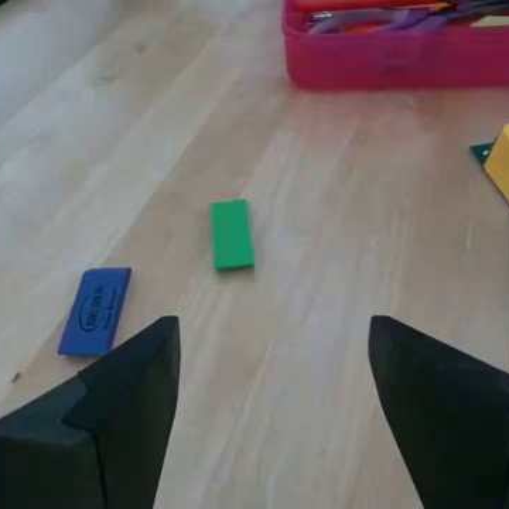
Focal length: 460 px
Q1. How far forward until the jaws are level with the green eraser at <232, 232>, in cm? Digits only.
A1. 12.0

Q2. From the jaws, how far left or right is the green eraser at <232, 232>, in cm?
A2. 1.2 to the left

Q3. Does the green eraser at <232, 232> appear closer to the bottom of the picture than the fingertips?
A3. no

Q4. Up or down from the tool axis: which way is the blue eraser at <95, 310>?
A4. down

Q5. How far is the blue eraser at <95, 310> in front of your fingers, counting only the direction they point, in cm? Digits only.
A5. 8.6

